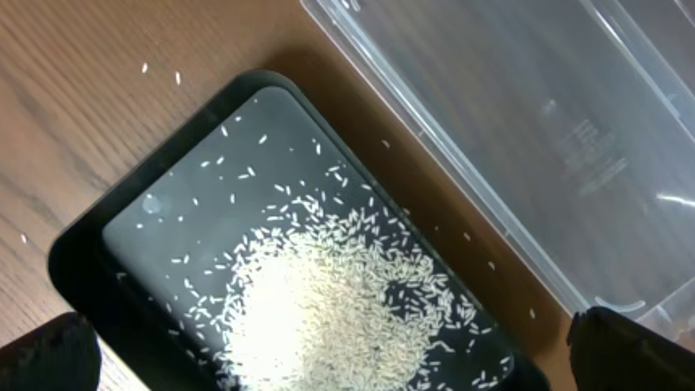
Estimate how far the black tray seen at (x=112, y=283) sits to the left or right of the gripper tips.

Left by 14.3cm

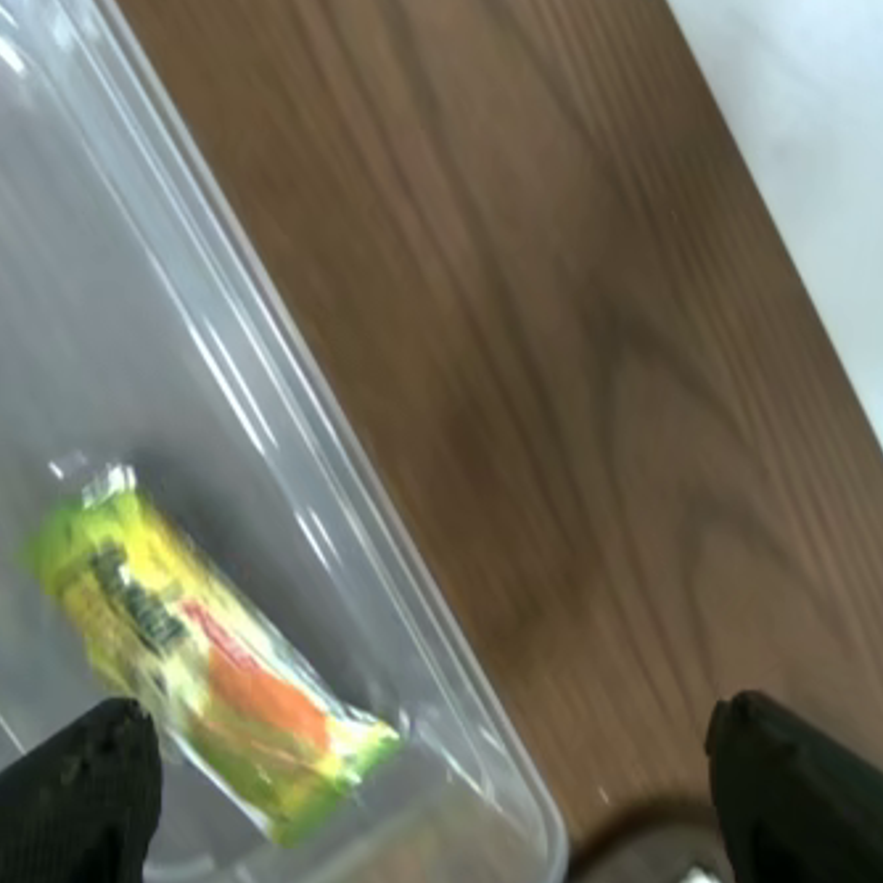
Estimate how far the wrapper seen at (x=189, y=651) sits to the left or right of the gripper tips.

Left by 7.3cm

